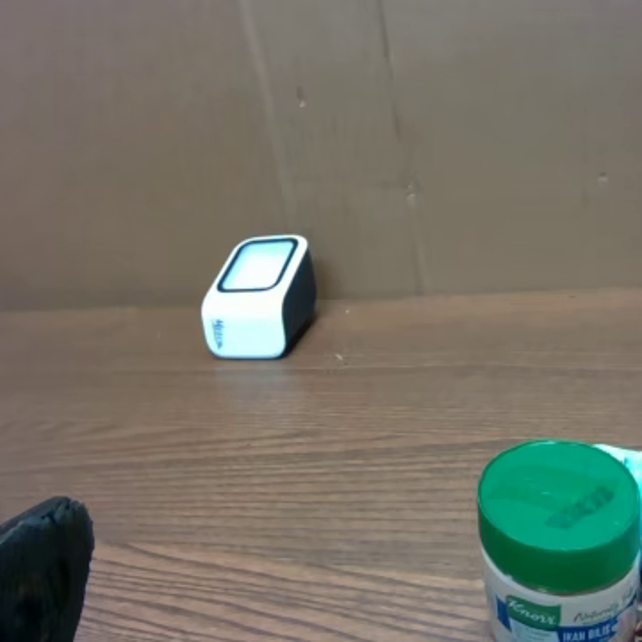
[request] Ignoring left-right and up-down, how far ahead of the fingers along the approach axis is the green lid?
[reply] Approx. 11.0 centimeters.
[request] Looking at the image, how far left or right of the fingertips is the green lid?
[reply] Roughly 6.8 centimeters right.
